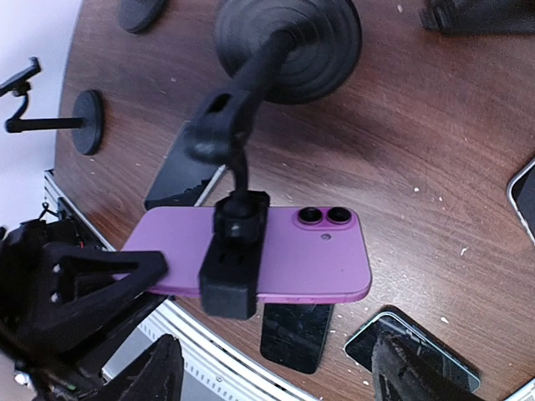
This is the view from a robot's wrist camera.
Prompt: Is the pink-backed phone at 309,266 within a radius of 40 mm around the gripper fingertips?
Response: no

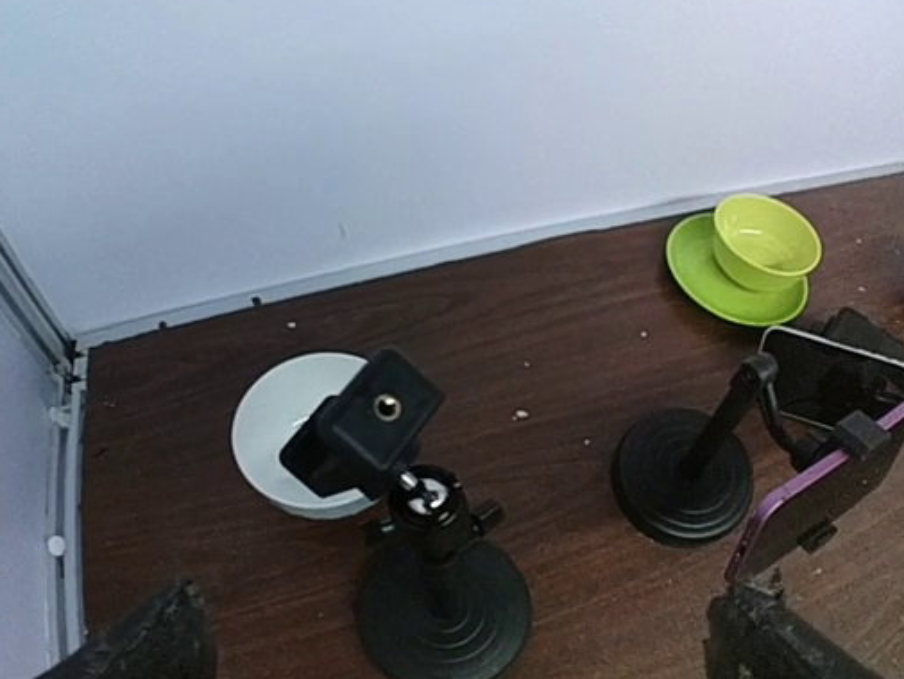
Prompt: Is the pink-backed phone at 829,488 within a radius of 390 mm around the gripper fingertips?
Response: yes

